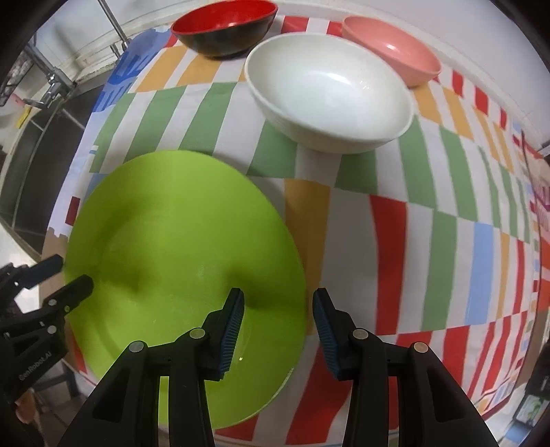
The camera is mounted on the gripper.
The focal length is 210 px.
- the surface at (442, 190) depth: 16.0 centimeters
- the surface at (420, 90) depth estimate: 18.1 centimeters
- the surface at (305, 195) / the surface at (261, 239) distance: 5.1 centimeters
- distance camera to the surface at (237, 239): 13.5 centimeters
